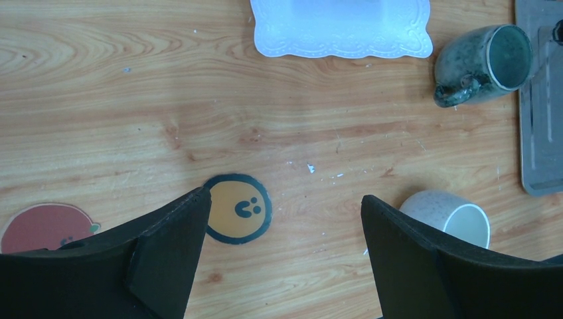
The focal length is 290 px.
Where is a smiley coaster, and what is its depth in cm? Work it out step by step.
Position in the image: (241, 204)
Endpoints: (236, 174), (241, 243)
Apparent size = √((241 - 236)² + (243 - 174)²) = 69 px
Physical size ≈ 8.2 cm
Depth = focal length · physical size / apparent size = 290 · 8.2 / 69 = 34.5 cm
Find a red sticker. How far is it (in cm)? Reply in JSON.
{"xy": [48, 225], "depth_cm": 28.0}
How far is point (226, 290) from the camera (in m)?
0.336
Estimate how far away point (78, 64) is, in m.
0.283
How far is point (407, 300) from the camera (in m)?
0.091
